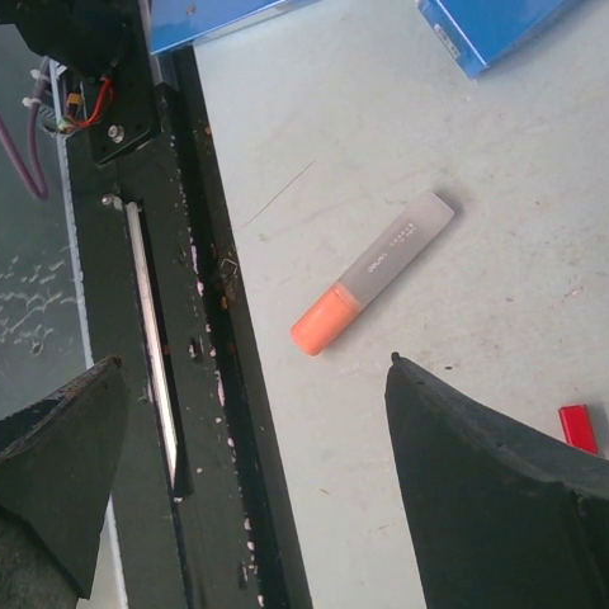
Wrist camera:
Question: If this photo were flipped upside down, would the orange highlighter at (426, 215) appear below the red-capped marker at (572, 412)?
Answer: Yes

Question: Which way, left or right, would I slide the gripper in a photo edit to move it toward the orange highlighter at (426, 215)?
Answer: Right

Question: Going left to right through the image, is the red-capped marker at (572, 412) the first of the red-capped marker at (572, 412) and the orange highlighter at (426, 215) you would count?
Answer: No

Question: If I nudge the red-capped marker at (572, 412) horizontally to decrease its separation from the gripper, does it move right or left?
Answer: Left

